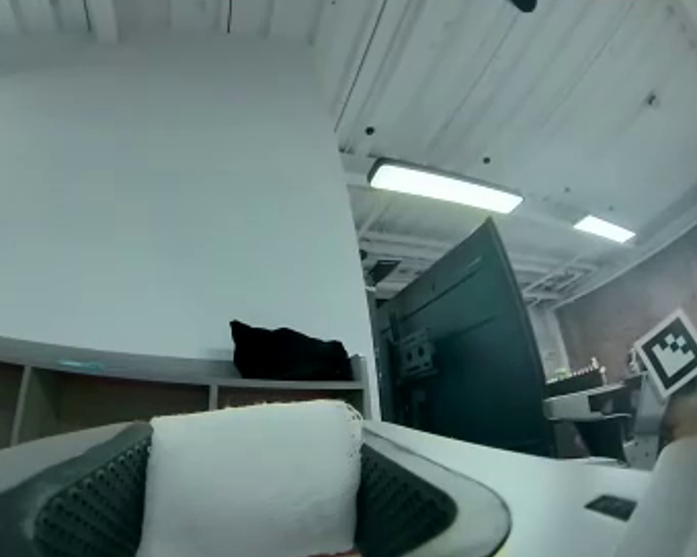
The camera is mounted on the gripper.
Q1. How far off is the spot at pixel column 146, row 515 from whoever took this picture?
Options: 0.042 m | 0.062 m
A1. 0.062 m

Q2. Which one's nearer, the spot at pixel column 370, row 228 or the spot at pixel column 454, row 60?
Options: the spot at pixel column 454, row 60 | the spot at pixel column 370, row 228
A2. the spot at pixel column 454, row 60

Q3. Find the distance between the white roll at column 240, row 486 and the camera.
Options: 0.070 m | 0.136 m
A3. 0.070 m

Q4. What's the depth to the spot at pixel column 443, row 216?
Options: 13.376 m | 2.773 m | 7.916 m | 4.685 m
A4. 2.773 m

